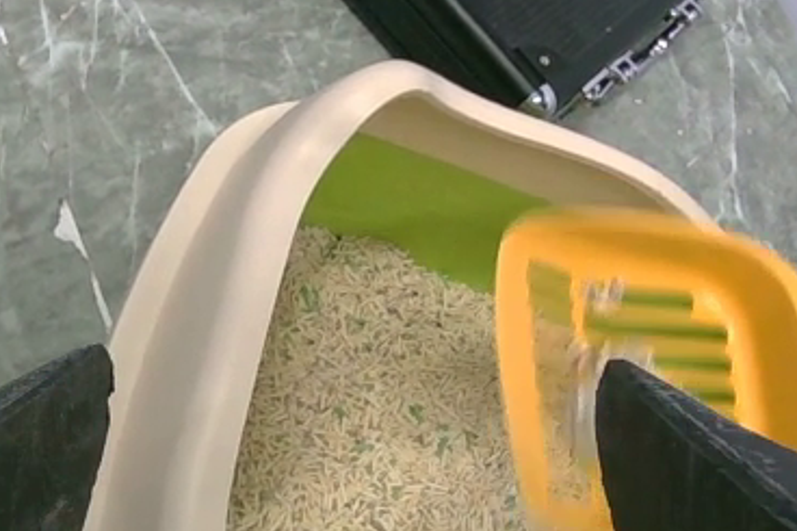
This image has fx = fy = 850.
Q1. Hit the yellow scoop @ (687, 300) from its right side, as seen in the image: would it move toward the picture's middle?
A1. yes

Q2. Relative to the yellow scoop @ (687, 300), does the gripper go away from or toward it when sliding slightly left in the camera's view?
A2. away from

